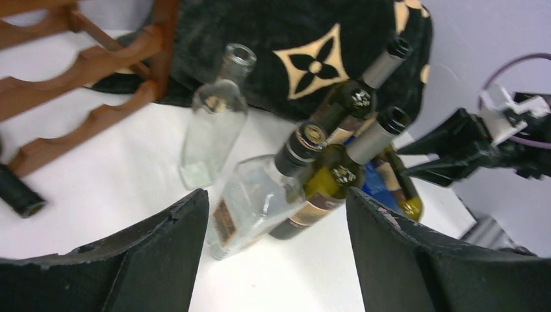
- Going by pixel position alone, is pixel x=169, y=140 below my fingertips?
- Nope.
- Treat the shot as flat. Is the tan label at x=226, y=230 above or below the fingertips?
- The tan label at x=226, y=230 appears below the fingertips in the shot.
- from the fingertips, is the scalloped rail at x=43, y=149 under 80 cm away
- yep
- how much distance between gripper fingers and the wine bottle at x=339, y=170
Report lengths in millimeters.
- The wine bottle at x=339, y=170 is 189 mm away.
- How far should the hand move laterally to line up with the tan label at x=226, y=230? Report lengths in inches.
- Probably 2.4 in to the left.
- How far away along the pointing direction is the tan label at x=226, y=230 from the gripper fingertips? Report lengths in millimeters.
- Something like 67 mm.
